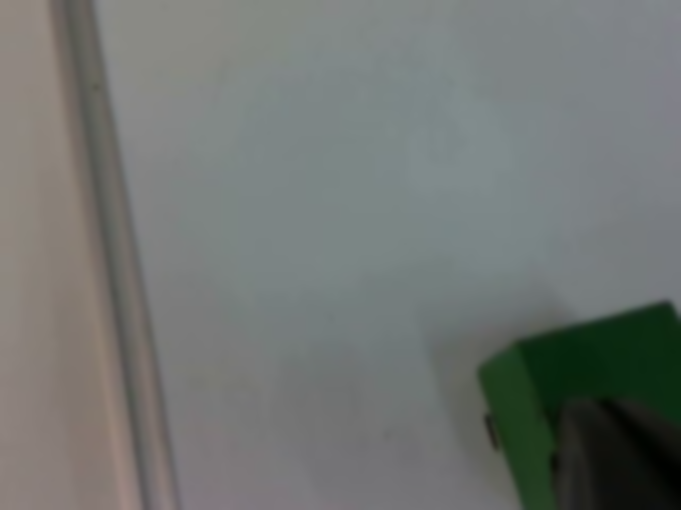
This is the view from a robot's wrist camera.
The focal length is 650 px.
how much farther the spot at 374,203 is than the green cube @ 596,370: 78 mm
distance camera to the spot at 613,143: 273 mm
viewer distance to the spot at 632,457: 93 mm
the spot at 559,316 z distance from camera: 244 mm
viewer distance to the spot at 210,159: 260 mm
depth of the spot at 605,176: 267 mm
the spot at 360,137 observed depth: 267 mm
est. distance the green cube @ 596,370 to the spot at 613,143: 131 mm
